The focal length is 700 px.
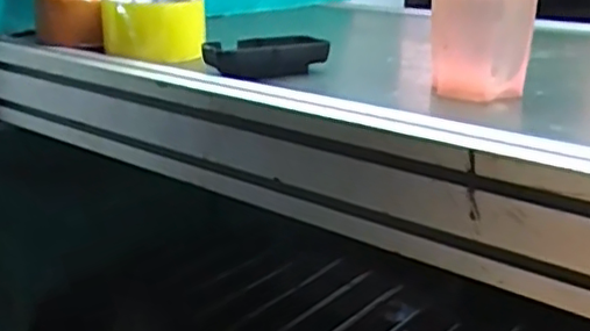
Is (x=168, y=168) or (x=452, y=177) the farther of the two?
(x=168, y=168)

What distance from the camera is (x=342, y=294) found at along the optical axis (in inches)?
44.48

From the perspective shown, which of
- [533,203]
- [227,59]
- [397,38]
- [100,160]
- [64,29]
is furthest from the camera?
[397,38]

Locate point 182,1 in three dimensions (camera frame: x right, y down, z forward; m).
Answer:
(-0.108, -0.156, 0.668)

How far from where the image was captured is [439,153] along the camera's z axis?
0.409m

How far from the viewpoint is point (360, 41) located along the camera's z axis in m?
1.201

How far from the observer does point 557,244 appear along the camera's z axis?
1.247 feet

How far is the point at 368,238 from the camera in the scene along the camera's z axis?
1.468ft

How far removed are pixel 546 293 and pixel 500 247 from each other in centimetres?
3.5

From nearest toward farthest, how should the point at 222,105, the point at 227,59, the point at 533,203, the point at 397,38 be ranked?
the point at 533,203
the point at 222,105
the point at 227,59
the point at 397,38

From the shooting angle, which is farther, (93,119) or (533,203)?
(93,119)

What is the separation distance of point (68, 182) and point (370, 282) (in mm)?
594

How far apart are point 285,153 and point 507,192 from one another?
6.04 inches

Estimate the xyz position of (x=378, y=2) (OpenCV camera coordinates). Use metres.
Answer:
(0.142, -0.276, 1.194)

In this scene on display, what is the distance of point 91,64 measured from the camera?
2.061 ft

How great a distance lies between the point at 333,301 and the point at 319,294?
32 millimetres

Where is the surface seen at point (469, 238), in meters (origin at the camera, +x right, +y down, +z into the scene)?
(0.101, 0.042, 0.409)

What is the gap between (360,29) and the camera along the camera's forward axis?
1.188 m

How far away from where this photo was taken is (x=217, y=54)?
22.88 inches

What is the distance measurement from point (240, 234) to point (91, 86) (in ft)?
1.908

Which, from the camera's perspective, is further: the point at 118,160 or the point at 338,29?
the point at 338,29

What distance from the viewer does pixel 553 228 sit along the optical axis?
37.9 cm
